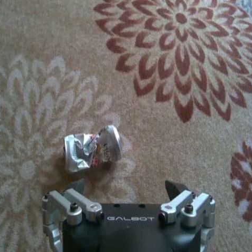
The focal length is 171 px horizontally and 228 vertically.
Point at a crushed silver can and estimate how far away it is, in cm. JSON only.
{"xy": [92, 150], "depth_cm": 33.3}
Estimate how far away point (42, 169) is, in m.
0.332
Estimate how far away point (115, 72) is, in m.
0.439
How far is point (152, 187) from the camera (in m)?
0.352
